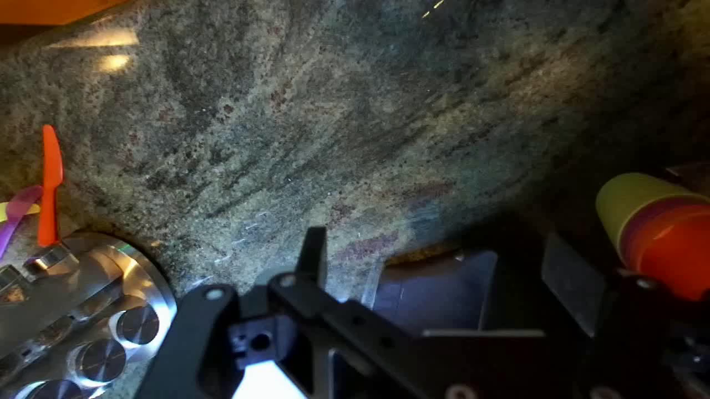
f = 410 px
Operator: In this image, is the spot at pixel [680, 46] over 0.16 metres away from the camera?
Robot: yes
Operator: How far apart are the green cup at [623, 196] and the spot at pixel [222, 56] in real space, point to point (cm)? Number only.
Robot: 38.9
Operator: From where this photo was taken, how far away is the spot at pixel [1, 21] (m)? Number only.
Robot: 0.434
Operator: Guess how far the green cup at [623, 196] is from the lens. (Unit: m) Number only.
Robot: 0.339
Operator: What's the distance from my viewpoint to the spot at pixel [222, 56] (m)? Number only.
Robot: 0.408
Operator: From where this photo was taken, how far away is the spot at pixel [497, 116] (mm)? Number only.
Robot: 382
